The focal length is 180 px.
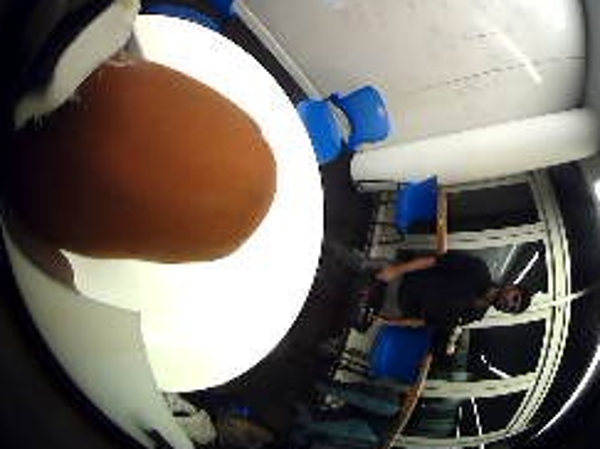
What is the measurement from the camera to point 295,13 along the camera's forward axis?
88.7cm

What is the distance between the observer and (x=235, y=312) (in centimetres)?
53.1

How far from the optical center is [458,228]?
244.4 centimetres

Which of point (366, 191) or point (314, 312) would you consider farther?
point (366, 191)

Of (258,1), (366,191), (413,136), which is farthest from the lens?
(366,191)

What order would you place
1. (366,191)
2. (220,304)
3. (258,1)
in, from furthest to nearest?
(366,191) → (258,1) → (220,304)

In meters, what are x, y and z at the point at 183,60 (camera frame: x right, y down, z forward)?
(-0.353, -0.406, 0.332)

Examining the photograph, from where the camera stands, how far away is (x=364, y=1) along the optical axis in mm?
612

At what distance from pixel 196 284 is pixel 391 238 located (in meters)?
2.806

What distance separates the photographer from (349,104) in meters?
1.148

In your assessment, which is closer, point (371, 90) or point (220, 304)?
point (220, 304)

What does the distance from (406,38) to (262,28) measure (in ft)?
4.438

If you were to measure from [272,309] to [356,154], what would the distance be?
213.1cm

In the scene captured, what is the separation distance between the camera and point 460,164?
1.234 meters

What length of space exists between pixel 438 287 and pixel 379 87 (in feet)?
5.647

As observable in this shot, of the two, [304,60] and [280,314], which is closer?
[280,314]

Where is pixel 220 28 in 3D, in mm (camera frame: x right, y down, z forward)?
(-524, -1021, 613)

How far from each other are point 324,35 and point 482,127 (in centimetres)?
183.3

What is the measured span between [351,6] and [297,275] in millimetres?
1791

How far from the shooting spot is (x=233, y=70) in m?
0.437

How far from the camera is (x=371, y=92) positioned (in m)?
1.040

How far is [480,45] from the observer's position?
1.569 feet

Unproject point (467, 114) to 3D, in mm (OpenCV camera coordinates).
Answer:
(1599, -927, 1075)
